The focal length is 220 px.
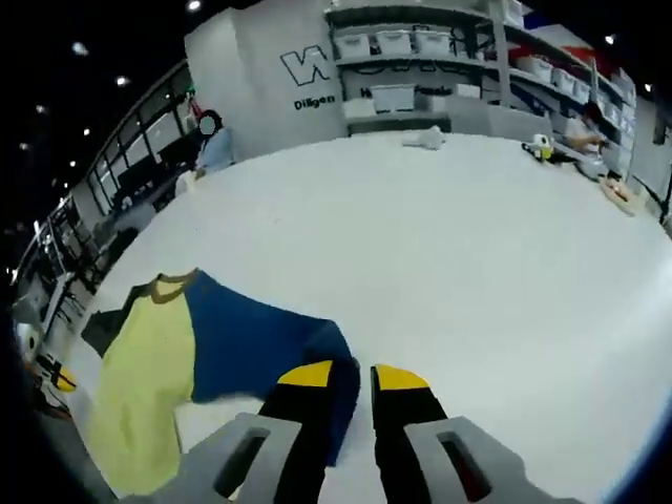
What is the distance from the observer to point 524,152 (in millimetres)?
543

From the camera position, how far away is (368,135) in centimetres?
81.5

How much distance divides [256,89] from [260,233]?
2.464 metres

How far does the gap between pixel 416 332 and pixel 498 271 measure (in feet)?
0.440

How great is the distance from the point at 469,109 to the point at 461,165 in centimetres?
153.8

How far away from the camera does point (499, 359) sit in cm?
15.6

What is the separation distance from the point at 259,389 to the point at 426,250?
0.248m

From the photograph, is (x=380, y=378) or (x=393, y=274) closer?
(x=380, y=378)

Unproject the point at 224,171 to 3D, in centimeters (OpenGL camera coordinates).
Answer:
(-57.9, 42.3, -85.9)

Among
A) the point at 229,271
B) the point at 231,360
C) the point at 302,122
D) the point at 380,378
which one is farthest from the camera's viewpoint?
the point at 302,122

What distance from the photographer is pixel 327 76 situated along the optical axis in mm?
1753

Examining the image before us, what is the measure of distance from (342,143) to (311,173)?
317mm

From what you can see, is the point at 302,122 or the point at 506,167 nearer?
the point at 506,167

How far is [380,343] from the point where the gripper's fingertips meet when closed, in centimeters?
7.3

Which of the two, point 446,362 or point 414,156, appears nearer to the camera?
point 446,362

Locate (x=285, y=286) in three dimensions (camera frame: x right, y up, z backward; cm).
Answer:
(-7.8, -3.0, -26.7)

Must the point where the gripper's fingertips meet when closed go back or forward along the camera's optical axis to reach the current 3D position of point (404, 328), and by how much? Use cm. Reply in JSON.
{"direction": "forward", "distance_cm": 7.5}

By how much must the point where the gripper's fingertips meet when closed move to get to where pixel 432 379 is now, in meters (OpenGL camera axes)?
(0.060, -0.044, -0.033)

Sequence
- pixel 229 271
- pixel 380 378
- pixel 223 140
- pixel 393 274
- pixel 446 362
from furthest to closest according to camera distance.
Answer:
pixel 223 140
pixel 229 271
pixel 393 274
pixel 446 362
pixel 380 378

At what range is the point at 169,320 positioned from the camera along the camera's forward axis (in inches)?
9.49

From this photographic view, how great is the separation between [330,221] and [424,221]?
15.0cm

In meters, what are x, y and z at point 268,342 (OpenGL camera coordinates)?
(-0.082, -0.083, -0.207)

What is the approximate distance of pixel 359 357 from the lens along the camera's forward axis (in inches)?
7.43

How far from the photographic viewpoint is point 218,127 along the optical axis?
1.660m

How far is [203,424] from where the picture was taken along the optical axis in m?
0.142

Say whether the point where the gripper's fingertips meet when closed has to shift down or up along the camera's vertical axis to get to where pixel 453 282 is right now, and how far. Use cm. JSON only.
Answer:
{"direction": "up", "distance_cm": 3.2}

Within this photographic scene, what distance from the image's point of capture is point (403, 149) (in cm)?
60.0
